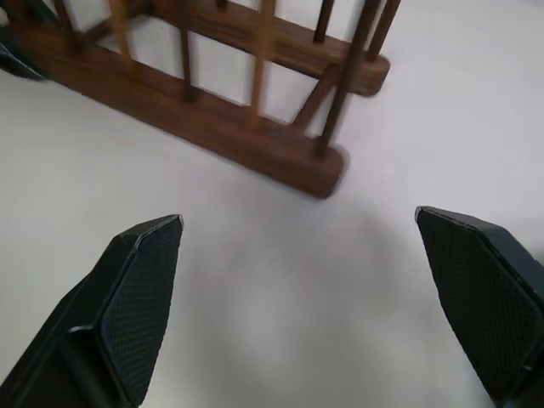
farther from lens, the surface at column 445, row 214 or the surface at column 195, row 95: the surface at column 195, row 95
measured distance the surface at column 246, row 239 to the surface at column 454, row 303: 4 in
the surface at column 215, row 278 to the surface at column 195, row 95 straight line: 4 in
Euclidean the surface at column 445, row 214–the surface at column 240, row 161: 5 in
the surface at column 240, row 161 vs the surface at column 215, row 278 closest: the surface at column 215, row 278
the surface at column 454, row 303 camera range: 3 in
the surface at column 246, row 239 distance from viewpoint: 6 in
